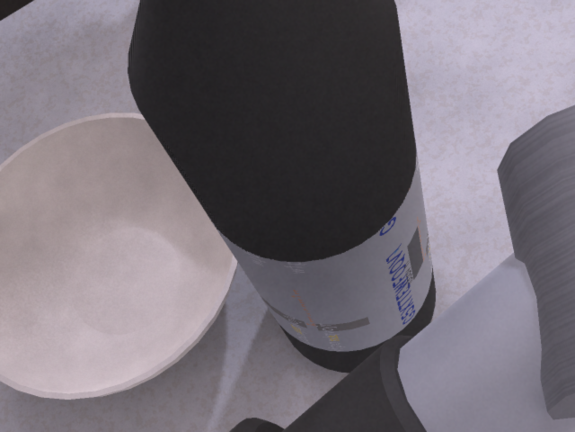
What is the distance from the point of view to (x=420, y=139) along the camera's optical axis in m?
0.515

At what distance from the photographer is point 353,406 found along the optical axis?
257 millimetres

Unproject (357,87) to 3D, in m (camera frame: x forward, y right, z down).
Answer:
(0.254, 0.020, -0.037)

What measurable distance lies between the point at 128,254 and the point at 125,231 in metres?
0.015

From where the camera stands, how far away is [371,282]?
1.174 ft

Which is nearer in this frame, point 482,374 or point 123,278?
point 482,374

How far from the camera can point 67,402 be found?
19.22 inches

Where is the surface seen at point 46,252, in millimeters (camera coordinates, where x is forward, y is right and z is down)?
(520, -144, 22)

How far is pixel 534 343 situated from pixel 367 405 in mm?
53

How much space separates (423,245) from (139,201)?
204 millimetres

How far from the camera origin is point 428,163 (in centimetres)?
50.7

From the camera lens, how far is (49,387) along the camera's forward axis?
0.450m

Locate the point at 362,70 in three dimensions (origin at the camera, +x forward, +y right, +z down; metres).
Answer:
(0.253, 0.022, -0.042)

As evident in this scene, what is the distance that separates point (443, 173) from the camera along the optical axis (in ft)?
1.649

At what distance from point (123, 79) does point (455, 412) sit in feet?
1.313

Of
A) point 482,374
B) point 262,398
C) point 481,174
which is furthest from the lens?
point 481,174

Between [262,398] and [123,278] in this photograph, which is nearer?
[262,398]

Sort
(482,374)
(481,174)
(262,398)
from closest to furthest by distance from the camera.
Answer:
1. (482,374)
2. (262,398)
3. (481,174)

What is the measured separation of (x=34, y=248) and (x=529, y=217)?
1.175 feet

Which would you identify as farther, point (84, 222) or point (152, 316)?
point (84, 222)

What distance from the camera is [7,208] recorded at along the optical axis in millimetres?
508

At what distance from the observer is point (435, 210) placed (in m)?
0.494

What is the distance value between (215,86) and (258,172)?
32 mm
